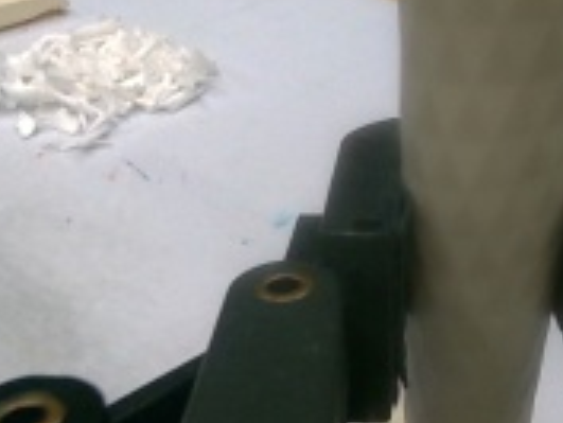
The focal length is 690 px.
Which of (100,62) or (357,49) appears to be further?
(357,49)

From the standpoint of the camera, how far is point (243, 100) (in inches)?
17.28

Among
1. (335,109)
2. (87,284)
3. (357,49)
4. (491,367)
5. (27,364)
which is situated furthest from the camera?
(357,49)

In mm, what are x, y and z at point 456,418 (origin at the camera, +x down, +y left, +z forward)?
(34, -29, 112)

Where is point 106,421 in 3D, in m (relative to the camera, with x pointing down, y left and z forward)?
(0.019, 0.015, 0.067)

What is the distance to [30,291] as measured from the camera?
1.049ft

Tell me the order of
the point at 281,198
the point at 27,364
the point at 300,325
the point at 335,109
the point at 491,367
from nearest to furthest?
the point at 300,325 → the point at 491,367 → the point at 27,364 → the point at 281,198 → the point at 335,109

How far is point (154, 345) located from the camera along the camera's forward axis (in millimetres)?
294

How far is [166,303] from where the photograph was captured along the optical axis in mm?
312

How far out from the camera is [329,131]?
410 mm

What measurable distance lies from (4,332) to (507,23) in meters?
0.277

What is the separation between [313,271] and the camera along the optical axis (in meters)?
0.077

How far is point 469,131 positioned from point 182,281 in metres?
0.256

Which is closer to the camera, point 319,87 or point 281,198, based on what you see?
point 281,198

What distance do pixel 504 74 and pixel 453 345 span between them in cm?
4.4

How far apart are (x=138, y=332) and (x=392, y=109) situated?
215 millimetres

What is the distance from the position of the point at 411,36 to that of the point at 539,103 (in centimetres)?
1.6

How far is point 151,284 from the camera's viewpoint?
1.049 feet

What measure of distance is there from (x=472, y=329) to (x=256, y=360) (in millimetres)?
41

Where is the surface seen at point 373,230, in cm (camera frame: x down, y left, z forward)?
(0.2, -1.1, 7.9)

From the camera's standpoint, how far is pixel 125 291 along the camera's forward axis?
31.8 cm

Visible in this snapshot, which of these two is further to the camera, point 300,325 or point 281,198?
point 281,198

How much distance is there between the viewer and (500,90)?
0.234 feet
